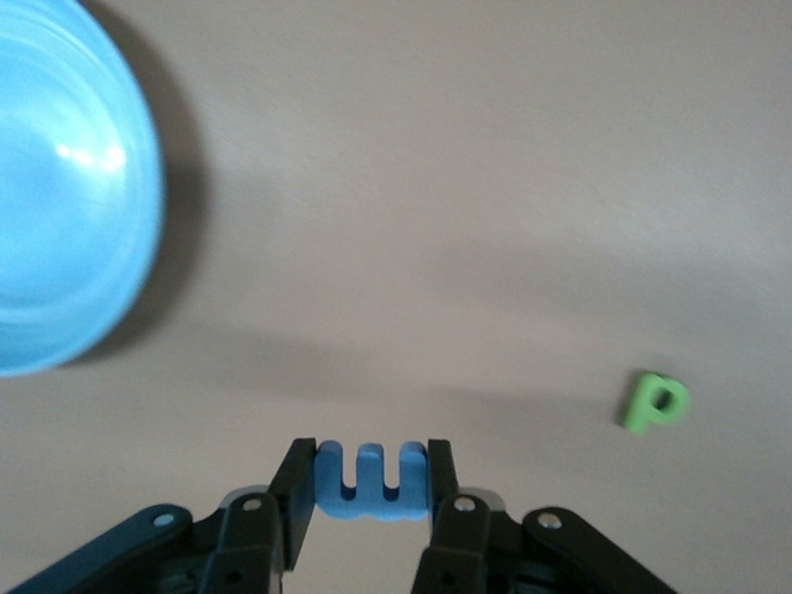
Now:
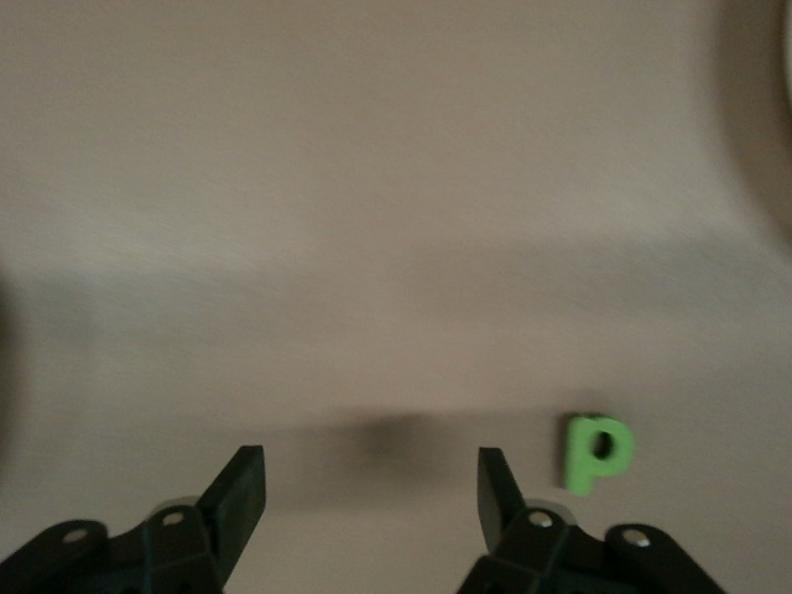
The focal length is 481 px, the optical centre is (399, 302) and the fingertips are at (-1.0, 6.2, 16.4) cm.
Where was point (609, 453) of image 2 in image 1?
[666, 406]
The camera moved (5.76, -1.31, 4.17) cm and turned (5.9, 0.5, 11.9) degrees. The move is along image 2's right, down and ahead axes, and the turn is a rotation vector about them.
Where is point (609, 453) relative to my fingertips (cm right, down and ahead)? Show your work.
Match in image 1: (666, 406)
Lens distortion: small
Corrected for the turn = (666, 406) rotated by (-5.9, -0.5, -11.9) degrees = (687, 400)
Parallax in x = 687 - 609 = 78 px
Pixels from centre = 687 - 399 = 288 px
Depth = (focal length · move right - pixels from centre · move ahead) / parallax = (481 · 5.76 - 288 · 4.17) / 78 = (2770.56 - 1200.96) / 78 = 1569.6 / 78 = 20.1 cm
Right of the camera = (x - centre x) · depth / focal length = (609 - 399) · 20.1 / 481 = 8.8 cm
Down from the camera = (y - centre y) · depth / focal length = (453 - 302) · 20.1 / 481 = 6.3 cm
Offset = (right, down, depth) - fingertips = (8.8, 6.3, 20.1) - (-1.0, 6.2, 16.4) = (9.8, 0.1, 3.7) cm
Between the fingers? no
